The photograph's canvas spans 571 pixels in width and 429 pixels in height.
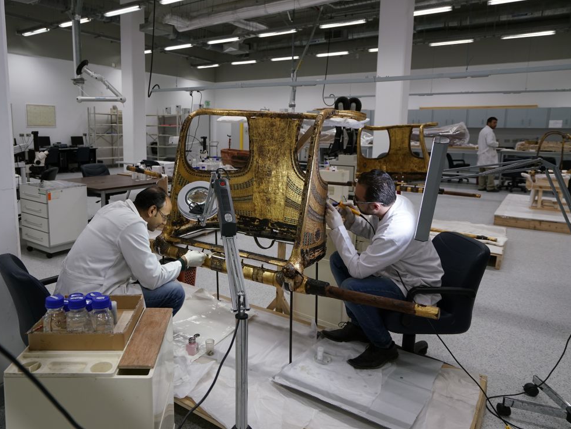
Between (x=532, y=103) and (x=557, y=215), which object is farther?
(x=532, y=103)

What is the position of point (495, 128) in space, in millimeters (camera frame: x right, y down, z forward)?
(5662, -2312, 11090)

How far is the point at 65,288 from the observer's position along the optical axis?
2012 millimetres

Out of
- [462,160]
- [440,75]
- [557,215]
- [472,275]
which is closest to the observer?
[472,275]

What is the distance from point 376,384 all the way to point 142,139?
854 centimetres

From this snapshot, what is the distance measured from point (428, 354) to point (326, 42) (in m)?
11.3

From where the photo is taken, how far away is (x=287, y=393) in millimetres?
2074

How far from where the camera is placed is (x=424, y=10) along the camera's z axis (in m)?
7.17

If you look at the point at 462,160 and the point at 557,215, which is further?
the point at 462,160

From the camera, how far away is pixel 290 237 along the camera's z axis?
2201mm

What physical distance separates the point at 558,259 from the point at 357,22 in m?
6.26

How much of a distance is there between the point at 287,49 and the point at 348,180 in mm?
9743

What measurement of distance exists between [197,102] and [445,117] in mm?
8978

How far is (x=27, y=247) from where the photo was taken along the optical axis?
4624mm

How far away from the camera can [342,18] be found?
9.32 metres

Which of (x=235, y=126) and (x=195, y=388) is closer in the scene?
(x=195, y=388)

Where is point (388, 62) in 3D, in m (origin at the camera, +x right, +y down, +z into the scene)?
(1.73, -2.54, 6.90)

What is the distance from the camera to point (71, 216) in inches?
177

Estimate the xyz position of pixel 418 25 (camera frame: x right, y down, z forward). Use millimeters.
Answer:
(3118, -4434, 9697)

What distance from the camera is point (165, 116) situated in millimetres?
13745

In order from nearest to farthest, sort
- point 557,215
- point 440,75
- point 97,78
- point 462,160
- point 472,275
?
1. point 472,275
2. point 440,75
3. point 97,78
4. point 557,215
5. point 462,160

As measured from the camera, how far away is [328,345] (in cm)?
245

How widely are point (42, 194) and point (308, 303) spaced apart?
3120 mm
